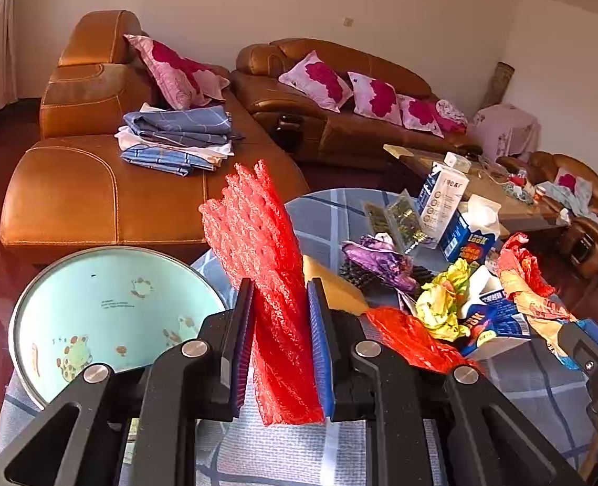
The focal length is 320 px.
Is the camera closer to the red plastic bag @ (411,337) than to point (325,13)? Yes
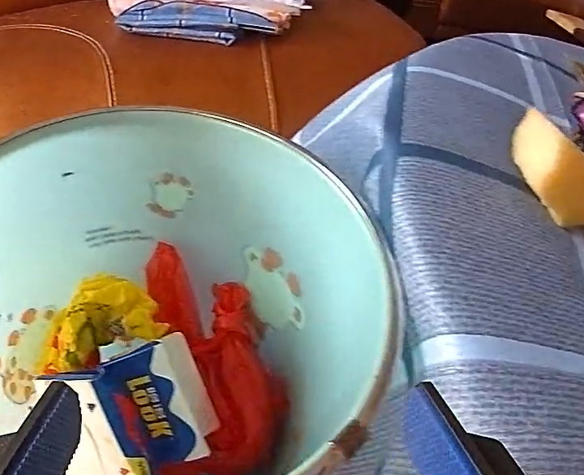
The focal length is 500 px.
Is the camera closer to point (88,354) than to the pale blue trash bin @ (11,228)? No
